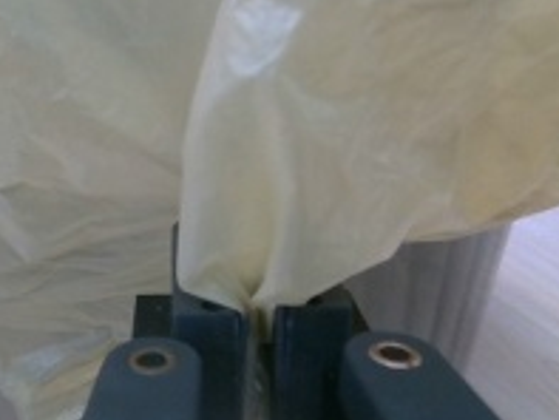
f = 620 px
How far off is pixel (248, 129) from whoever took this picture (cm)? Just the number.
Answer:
8.2
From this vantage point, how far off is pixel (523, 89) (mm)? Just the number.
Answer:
92
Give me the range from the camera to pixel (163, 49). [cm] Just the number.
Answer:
9.4
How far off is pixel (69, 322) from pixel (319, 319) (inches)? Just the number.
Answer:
4.0
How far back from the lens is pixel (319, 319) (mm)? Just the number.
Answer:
85
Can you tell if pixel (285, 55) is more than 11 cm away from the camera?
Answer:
no
